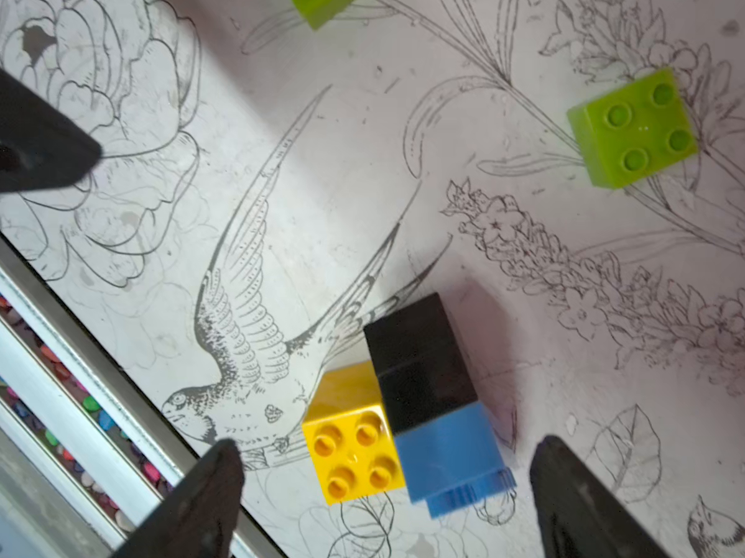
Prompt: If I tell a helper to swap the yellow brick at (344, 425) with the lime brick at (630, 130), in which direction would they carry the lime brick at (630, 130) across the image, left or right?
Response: Left

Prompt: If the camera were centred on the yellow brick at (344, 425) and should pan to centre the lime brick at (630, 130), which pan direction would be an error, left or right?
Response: Left

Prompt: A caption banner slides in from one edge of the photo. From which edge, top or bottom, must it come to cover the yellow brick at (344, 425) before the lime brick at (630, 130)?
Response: Bottom

